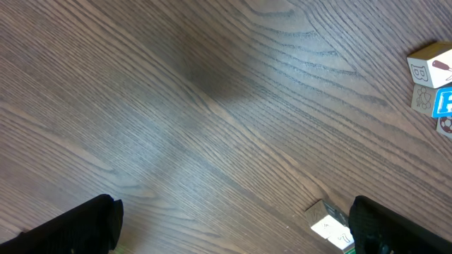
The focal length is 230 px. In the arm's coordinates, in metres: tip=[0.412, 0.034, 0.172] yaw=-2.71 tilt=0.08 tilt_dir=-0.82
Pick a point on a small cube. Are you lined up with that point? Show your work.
Small cube: pixel (431, 61)
Spot straight below the gripper: (230, 98)
Offset right in the image ≈ 0.181 m
Offset up in the image ≈ 0.047 m
Image right, in the arm's axes = (cos(yaw), sin(yaw)) = (cos(-2.71), sin(-2.71)) = (-0.908, -0.418)
Image up, in the arm's axes = (-sin(yaw), cos(yaw)) = (0.418, -0.908)
Move = offset right × image right + offset up × image up = 0.181 × (-0.908, -0.418) + 0.047 × (0.418, -0.908) = (-0.145, -0.118) m
Goal = tip + move = (0.412, 0.034) + (-0.145, -0.118) = (0.267, -0.084) m
Length of the move = √((-0.145)² + (-0.118)²) = 0.187 m
Lined up (within 0.02 m)? 0.187 ≥ 0.02, so no
